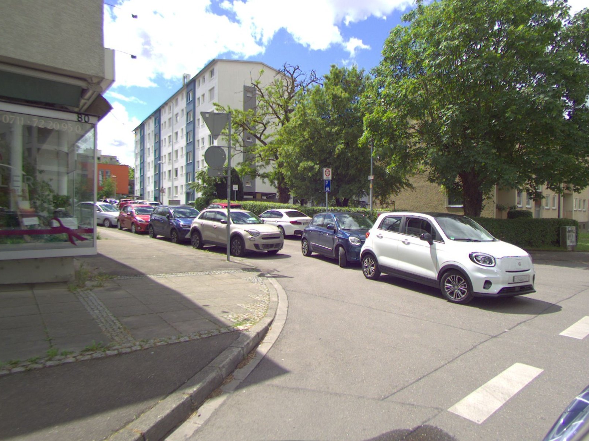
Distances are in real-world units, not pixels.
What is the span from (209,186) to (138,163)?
174ft

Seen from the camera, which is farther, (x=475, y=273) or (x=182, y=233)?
(x=182, y=233)

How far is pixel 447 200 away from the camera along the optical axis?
2711 cm

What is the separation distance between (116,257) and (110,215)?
14196mm

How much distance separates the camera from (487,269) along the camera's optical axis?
6.06 m

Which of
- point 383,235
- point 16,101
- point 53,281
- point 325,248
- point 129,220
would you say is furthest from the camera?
point 129,220

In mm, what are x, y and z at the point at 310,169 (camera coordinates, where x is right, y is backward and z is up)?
(1030, -23984, 3222)

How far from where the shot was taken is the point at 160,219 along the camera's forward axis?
16.5 meters

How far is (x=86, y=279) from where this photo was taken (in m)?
6.67

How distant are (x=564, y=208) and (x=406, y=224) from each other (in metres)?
34.7

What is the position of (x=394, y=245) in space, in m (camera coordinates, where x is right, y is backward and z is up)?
(2.15, -7.83, -0.52)

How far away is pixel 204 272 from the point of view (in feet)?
27.1

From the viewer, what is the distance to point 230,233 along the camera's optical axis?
40.9ft

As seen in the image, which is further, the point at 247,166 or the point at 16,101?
the point at 247,166

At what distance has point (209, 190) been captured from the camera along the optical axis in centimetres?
3278

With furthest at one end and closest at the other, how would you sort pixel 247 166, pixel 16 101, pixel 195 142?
1. pixel 195 142
2. pixel 247 166
3. pixel 16 101

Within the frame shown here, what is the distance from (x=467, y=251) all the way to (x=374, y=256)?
8.13 feet

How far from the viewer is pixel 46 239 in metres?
6.31

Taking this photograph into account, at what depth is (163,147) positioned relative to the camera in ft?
194

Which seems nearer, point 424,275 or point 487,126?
point 424,275

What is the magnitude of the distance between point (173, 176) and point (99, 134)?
50978 millimetres

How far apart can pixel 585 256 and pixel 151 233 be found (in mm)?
18508

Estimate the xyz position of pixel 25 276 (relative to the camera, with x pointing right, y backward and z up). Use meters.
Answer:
(-4.55, -6.18, -0.92)
